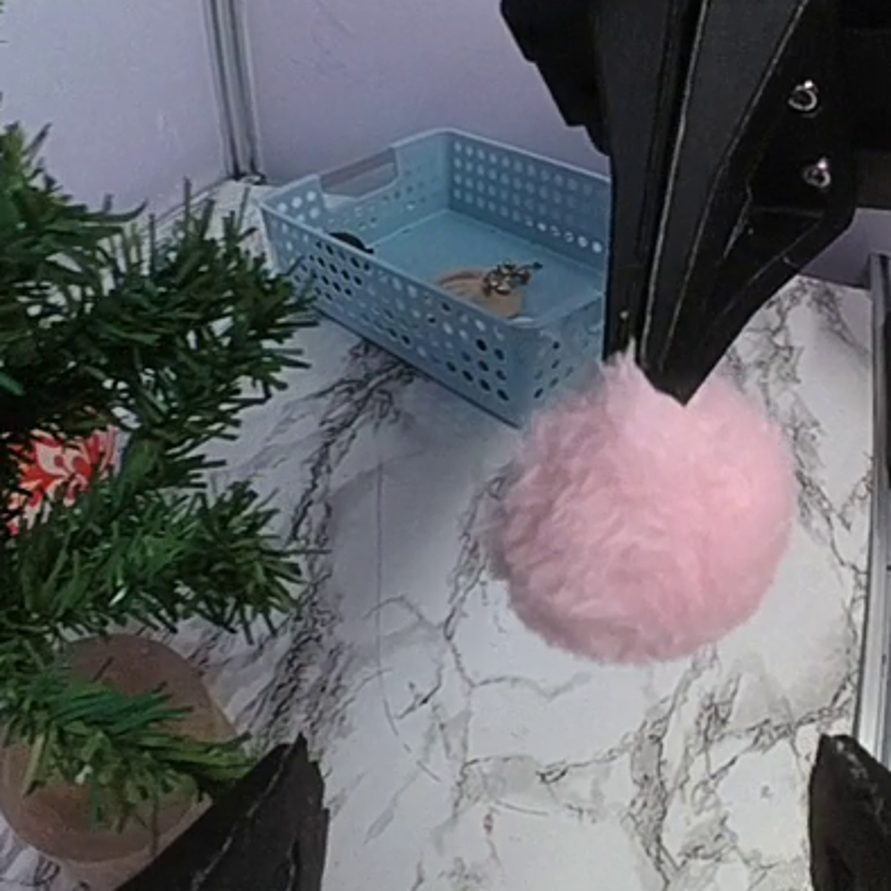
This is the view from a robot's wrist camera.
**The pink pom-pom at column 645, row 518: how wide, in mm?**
Just about 46 millimeters.

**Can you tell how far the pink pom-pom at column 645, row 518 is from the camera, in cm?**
11.1 centimeters or so.

